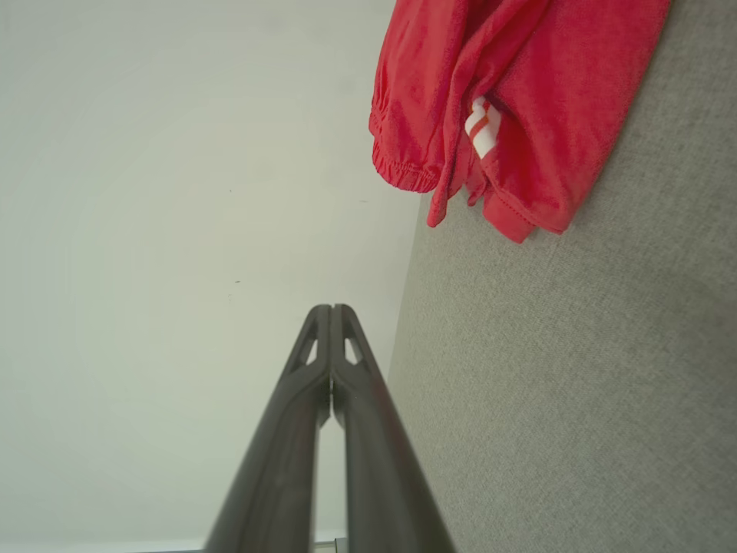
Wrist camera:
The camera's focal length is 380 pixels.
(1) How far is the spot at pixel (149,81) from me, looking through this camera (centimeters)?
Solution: roughly 45.0 cm
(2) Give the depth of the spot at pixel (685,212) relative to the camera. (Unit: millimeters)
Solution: roughly 123 mm
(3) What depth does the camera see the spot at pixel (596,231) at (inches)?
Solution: roughly 6.2 in
